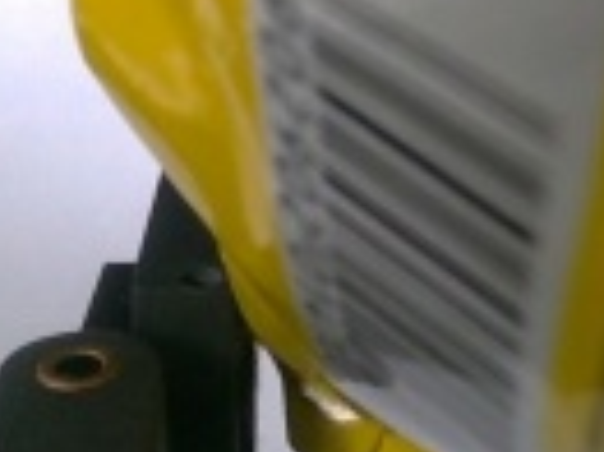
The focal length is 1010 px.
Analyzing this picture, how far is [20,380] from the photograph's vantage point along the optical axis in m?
0.08

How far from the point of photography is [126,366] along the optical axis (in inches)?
3.13

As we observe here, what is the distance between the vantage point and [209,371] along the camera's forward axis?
8.6 centimetres

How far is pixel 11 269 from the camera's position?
25.0cm

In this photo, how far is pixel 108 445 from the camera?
0.07 m

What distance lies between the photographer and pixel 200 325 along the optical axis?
0.09 m

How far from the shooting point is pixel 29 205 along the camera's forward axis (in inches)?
10.35

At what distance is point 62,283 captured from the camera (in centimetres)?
24.5
